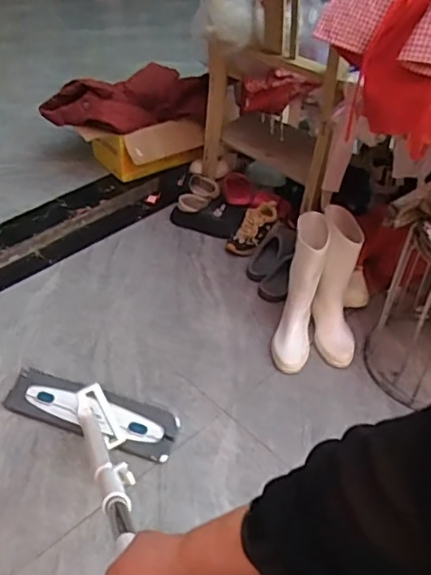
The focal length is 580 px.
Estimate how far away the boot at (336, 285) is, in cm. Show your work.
Edge pixels: (343, 207), (329, 365)
Physical size: about 43.9 cm
Size in pixels = sqrt((343 - 329)^2 + (365 - 207)^2) = 159 px
Distance = focal length * physical size / size in pixels = 580 * 43.9 / 159 = 160.1 cm
